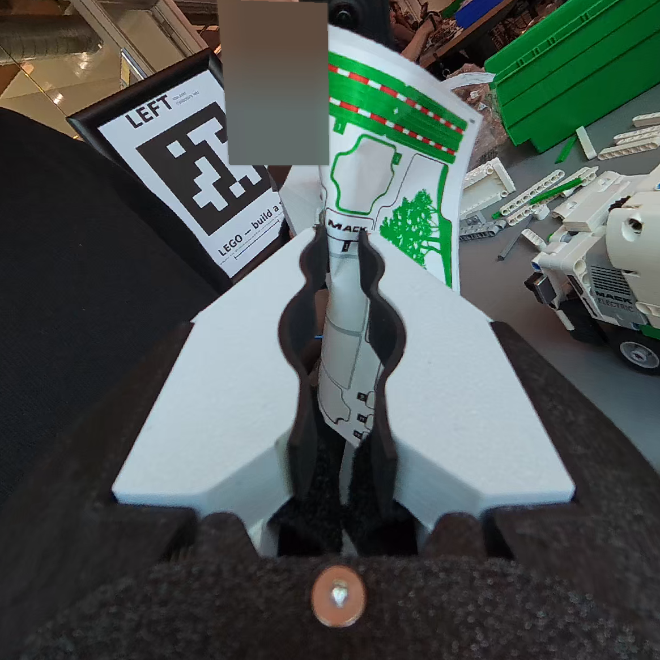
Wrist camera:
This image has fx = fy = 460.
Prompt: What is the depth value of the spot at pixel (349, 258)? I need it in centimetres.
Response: 14.1

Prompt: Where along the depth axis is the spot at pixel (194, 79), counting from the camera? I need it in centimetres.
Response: 64.9

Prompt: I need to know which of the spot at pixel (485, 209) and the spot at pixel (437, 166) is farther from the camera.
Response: spot at pixel (485, 209)

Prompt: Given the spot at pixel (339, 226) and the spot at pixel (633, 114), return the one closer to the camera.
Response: spot at pixel (339, 226)

